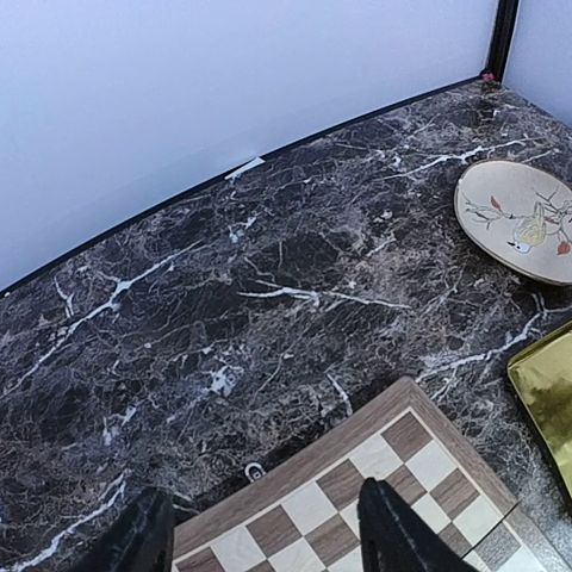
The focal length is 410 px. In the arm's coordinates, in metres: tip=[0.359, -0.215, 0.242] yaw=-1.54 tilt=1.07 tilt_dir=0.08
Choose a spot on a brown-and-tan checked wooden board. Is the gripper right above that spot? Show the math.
Brown-and-tan checked wooden board: pixel (292, 521)
Going straight down, the gripper lands at: (291, 535)
Error right in the picture ≈ 0.000 m
Error up in the picture ≈ 0.011 m
Picture right, in the arm's axes = (cos(yaw), sin(yaw)) = (cos(-1.54), sin(-1.54)) = (0.031, -1.000)
Picture up, in the arm's axes = (-sin(yaw), cos(yaw)) = (1.000, 0.031)
Move = error right * picture right + error up * picture up = 0.000 * (0.031, -1.000) + 0.011 * (1.000, 0.031) = (0.011, 0.000) m
New position = tip + move = (0.359, -0.215) + (0.011, 0.000) = (0.370, -0.215) m
Distance to move = sqrt(0.011^2 + 0.000^2) = 0.011 m
Lined up (within 0.02 m)? 0.011 < 0.02, so yes
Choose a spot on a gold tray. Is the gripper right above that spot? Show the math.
Gold tray: pixel (559, 374)
Going straight down, the gripper lands at: (291, 535)
Error right in the picture ≈ 0.262 m
Error up in the picture ≈ 0.107 m
Picture right, in the arm's axes = (cos(yaw), sin(yaw)) = (cos(-1.54), sin(-1.54)) = (0.031, -1.000)
Picture up, in the arm's axes = (-sin(yaw), cos(yaw)) = (1.000, 0.031)
Move = error right * picture right + error up * picture up = 0.262 * (0.031, -1.000) + 0.107 * (1.000, 0.031) = (0.115, -0.259) m
New position = tip + move = (0.359, -0.215) + (0.115, -0.259) = (0.474, -0.474) m
Distance to move = sqrt(0.115^2 + (-0.259)^2) = 0.283 m
Lined up (within 0.02 m)? 0.283 >= 0.02, so no
